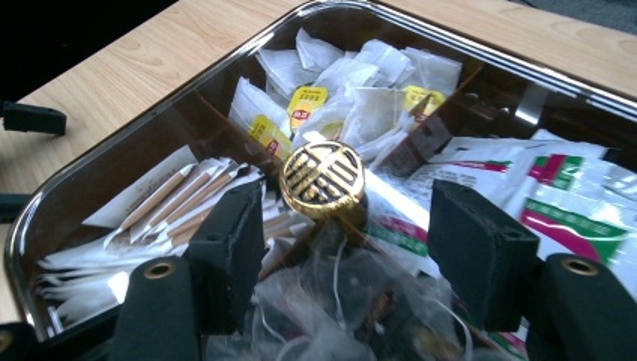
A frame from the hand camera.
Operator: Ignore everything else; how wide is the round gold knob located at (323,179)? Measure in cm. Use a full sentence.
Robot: The physical width of the round gold knob located at (323,179) comes out to 3.3 centimetres.
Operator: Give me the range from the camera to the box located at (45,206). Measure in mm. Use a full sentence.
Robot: From the lens, the box located at (45,206) is about 172 millimetres away.
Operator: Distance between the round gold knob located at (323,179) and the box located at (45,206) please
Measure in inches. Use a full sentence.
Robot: Measured in 3D, the distance from the round gold knob located at (323,179) to the box located at (45,206) is 6.1 inches.
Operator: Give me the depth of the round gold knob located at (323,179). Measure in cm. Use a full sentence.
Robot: Relative to the camera, the round gold knob located at (323,179) sits at a depth of 12.7 centimetres.
